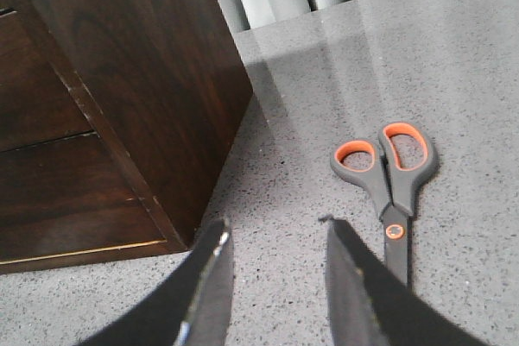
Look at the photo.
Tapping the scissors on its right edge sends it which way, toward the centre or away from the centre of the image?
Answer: toward the centre
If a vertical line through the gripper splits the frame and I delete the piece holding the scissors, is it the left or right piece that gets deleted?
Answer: right
